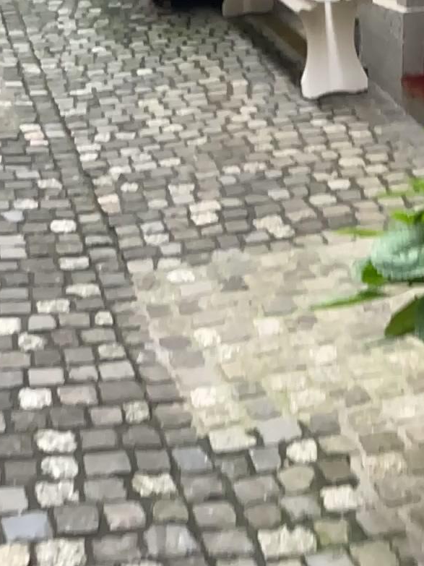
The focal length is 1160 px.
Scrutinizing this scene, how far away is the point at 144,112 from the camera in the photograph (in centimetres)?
500

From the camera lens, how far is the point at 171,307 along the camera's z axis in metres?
3.34

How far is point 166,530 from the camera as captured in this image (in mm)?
2406

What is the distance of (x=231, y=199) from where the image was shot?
4.06 meters

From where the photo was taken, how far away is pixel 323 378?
296 centimetres

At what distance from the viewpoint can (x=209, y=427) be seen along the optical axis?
2.76 metres

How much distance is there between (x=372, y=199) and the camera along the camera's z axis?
4031 millimetres

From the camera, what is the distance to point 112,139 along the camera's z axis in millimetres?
4657

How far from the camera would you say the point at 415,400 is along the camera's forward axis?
9.38 feet
